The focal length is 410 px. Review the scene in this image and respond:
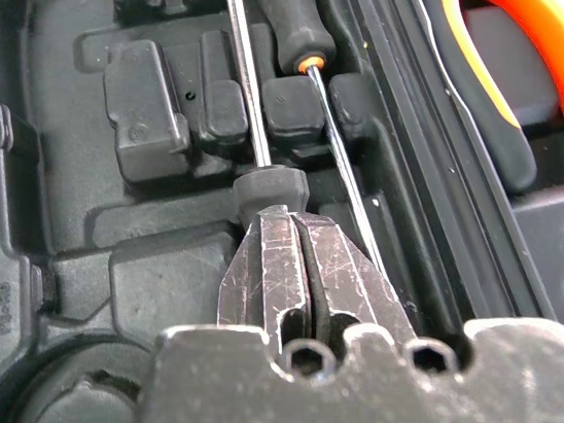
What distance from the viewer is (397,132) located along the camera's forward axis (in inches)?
4.97

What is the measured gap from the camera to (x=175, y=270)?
0.357 feet

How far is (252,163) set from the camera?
13.3cm

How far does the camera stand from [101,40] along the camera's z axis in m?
0.153

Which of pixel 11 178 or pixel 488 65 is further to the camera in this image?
pixel 488 65

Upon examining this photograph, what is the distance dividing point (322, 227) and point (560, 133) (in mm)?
106

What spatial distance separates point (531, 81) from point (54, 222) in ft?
0.539

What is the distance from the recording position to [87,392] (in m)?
0.100

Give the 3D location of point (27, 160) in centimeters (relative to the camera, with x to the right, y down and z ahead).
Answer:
(-8.2, -1.7, 12.7)

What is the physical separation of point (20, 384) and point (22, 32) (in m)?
0.127

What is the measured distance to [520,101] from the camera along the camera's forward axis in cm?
13.9

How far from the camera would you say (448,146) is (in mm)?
122

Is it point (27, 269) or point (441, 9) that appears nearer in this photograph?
point (27, 269)

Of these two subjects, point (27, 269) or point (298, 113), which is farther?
point (298, 113)

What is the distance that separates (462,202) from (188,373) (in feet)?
0.312

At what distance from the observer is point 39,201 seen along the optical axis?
0.416 ft

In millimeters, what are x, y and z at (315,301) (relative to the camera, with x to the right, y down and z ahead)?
(6, 15, 69)

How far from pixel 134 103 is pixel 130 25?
1.95 inches

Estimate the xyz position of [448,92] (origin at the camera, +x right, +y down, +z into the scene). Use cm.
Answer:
(5.0, -3.6, 12.5)

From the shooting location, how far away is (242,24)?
0.464 ft

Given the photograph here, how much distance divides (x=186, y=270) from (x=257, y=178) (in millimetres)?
31
